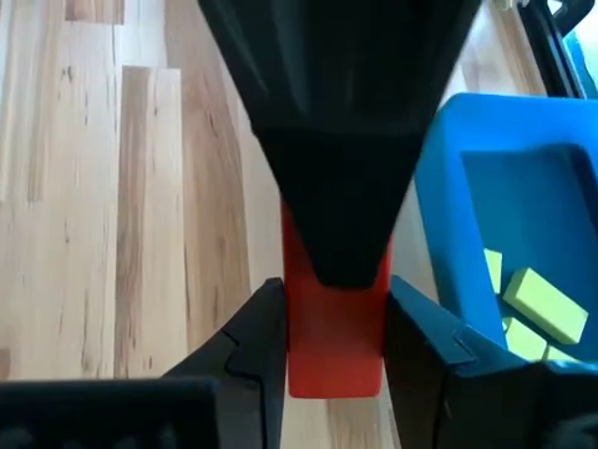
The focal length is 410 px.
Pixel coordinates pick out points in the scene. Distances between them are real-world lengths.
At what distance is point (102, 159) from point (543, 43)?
0.454 metres

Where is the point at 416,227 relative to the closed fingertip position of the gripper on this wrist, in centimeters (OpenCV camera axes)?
(8.6, -1.6, 21.9)

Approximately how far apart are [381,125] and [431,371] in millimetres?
40

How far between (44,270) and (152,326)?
0.077 meters

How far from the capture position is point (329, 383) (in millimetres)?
99

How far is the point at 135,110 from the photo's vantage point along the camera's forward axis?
30.0cm

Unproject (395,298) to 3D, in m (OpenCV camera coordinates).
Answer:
(0.021, 0.016, 0.090)

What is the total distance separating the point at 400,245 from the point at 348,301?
0.238 meters

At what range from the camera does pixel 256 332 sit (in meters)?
0.073

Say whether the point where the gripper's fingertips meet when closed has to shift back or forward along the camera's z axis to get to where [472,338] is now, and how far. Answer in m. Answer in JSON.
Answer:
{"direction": "back", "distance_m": 0.037}

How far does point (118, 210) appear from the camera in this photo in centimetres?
27.4

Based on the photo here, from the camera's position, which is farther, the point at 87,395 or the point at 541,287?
the point at 541,287

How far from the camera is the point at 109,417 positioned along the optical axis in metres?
0.035

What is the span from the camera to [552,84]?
42.2 cm

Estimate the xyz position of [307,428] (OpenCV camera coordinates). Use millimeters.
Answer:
(5, 132, 261)

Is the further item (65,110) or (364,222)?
(65,110)

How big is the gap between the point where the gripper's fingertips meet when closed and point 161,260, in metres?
0.191

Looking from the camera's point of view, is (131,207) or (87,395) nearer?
(87,395)

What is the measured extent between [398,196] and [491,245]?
304 mm

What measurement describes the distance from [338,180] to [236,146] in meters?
0.254

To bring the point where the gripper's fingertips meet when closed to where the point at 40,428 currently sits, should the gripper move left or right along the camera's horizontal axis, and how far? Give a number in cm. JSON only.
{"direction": "left", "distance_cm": 3.2}

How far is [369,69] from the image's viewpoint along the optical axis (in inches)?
2.23

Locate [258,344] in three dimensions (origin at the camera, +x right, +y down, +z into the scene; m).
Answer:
(-0.007, 0.020, 0.069)

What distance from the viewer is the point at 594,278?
0.353 meters

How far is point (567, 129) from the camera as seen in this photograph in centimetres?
36.1

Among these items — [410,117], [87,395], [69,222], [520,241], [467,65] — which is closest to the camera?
[87,395]

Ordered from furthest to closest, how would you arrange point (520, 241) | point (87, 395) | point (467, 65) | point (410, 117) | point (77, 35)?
1. point (467, 65)
2. point (520, 241)
3. point (77, 35)
4. point (410, 117)
5. point (87, 395)
